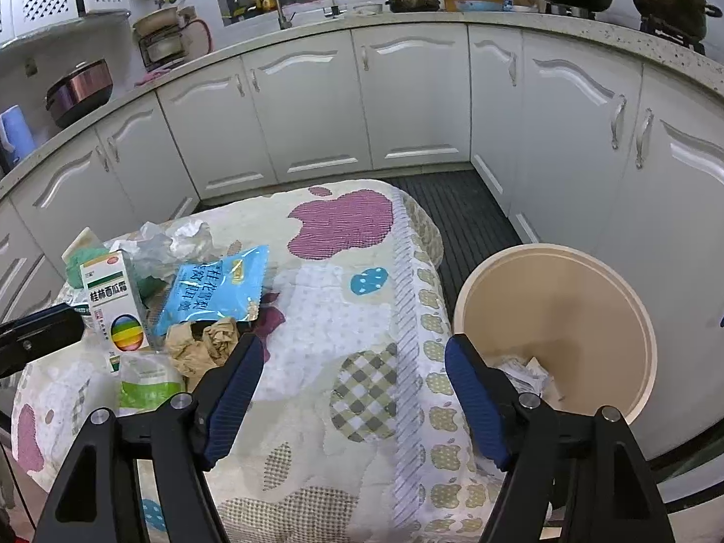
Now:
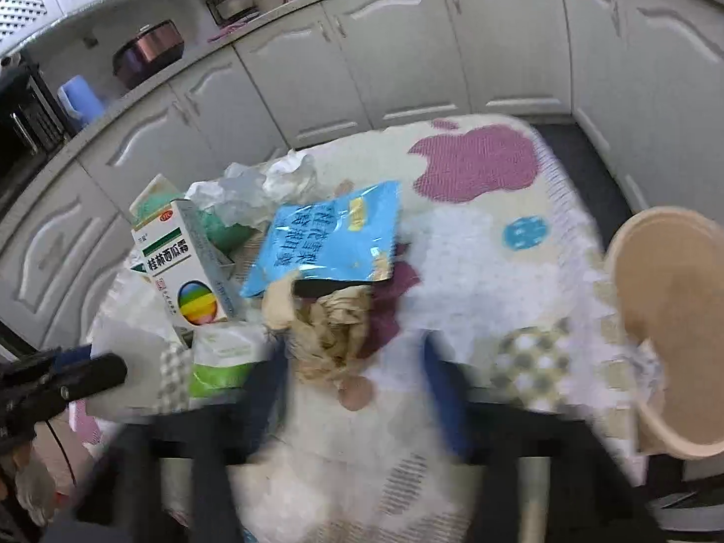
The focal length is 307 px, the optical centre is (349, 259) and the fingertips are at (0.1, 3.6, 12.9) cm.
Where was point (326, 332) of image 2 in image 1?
[212, 348]
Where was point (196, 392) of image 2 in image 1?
[124, 403]
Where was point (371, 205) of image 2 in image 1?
[248, 265]
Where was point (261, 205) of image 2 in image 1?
[168, 262]
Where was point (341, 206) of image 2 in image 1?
[226, 265]
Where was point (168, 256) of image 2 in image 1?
[109, 292]
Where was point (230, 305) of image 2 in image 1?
[150, 337]
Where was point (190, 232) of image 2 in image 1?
[128, 276]
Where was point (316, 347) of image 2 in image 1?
[205, 356]
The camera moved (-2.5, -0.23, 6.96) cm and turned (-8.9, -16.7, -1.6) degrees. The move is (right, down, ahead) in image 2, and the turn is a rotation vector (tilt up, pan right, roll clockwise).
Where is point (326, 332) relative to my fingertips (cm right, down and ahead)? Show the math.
Match in image 1: (212, 348)
Lens distortion: too large to triangulate
Estimated depth ~ 15.2 cm
Right of the camera = (x - centre x) * depth / focal length = (326 - 349) * 15.2 / 307 = -1.1 cm
Down from the camera = (y - centre y) * depth / focal length = (332 - 259) * 15.2 / 307 = 3.6 cm
From the fingertips = (right, down, depth) - fingertips = (-1.1, 3.6, 15.2) - (0.1, 3.6, 12.9) = (-1.2, 0.0, 2.3) cm
Would the fingertips close on that exact spot? no
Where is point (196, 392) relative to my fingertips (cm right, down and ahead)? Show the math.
Match in image 1: (124, 403)
Lens distortion: too large to triangulate
Estimated depth ~ 15.6 cm
Right of the camera ~ -9.2 cm
Down from the camera ~ 8.0 cm
From the fingertips = (right, down, depth) - fingertips = (-9.2, 8.0, 15.6) - (0.1, 3.6, 12.9) = (-9.3, 4.4, 2.7) cm
Would the fingertips close on that exact spot? no
